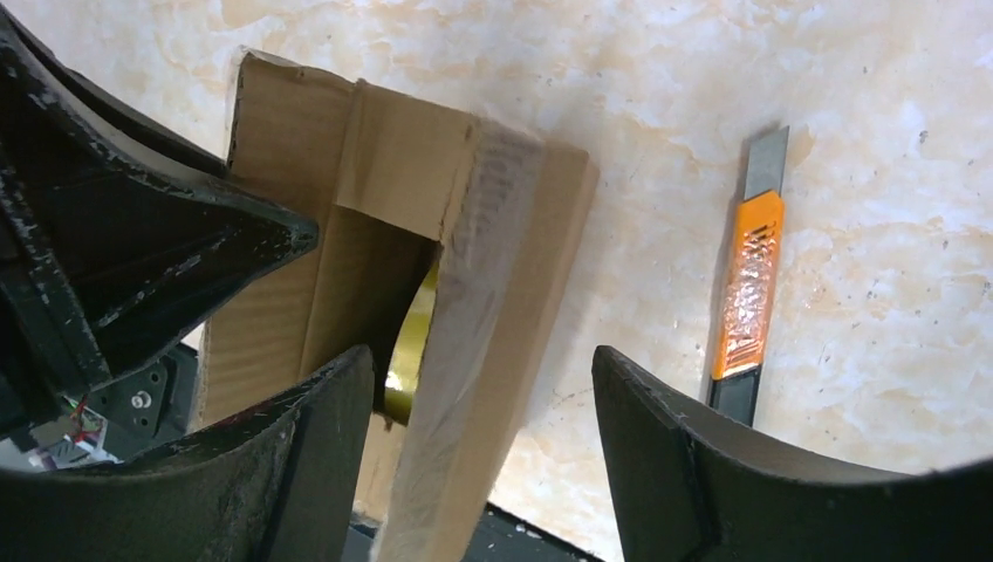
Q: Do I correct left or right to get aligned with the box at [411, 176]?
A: left
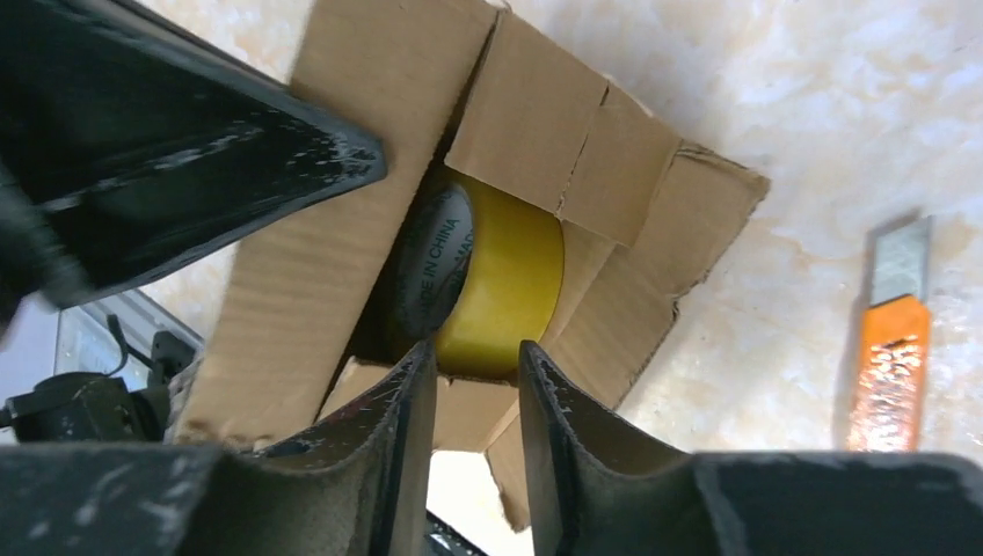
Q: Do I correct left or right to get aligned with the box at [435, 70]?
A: left
